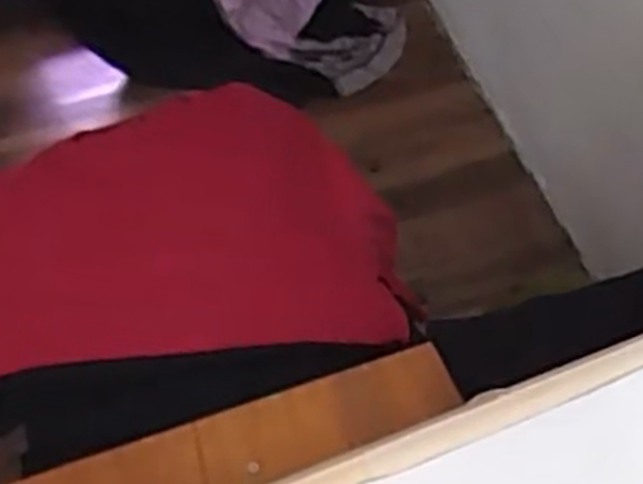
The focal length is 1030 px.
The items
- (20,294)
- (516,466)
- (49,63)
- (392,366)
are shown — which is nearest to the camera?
(516,466)

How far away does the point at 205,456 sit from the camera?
2.474 ft

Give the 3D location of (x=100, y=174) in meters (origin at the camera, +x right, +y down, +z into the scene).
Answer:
(-0.249, -0.074, 1.222)

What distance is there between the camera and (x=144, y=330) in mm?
1164

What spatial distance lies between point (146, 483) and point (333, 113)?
4.525 ft

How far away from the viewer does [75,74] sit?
2.101m

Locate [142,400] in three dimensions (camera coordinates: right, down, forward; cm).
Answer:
(-17.5, 15.6, 102.2)

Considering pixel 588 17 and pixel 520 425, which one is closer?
pixel 520 425

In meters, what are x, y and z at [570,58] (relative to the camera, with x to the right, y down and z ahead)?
(0.461, -0.336, 1.925)

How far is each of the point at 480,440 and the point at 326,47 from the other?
62.64 inches

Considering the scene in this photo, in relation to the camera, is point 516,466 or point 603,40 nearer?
point 516,466

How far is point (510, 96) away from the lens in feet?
6.561

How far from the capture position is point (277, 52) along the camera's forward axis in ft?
6.724

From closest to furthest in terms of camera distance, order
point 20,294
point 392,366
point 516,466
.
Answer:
1. point 516,466
2. point 392,366
3. point 20,294

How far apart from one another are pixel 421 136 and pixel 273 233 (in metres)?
0.877

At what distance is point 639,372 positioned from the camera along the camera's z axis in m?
0.596

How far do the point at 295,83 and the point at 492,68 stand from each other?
387 millimetres

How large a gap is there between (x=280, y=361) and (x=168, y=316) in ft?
0.630

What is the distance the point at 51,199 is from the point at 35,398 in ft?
0.926

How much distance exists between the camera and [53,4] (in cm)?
204.4

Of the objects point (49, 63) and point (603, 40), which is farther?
point (49, 63)

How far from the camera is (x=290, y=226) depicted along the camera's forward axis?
1.175 metres

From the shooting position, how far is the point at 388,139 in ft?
6.567
